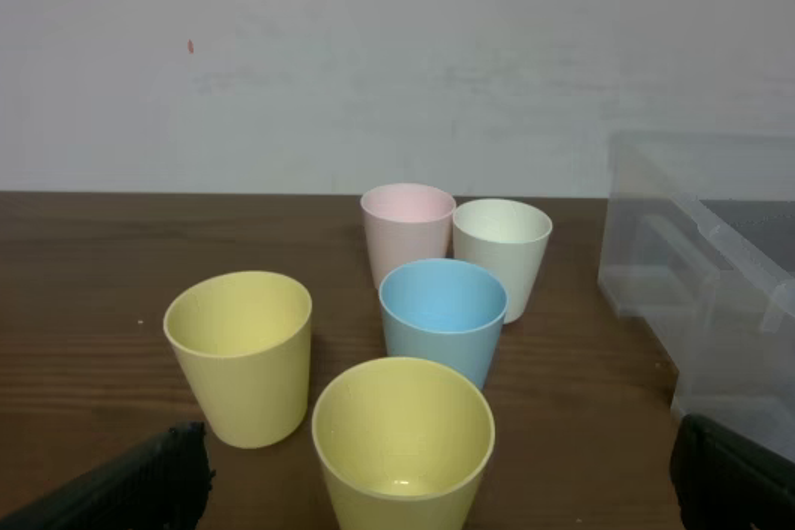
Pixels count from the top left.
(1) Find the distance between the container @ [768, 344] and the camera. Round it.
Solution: About 0.25 m.
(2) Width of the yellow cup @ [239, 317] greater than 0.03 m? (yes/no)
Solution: Yes.
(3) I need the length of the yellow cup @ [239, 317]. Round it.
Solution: About 0.10 m.
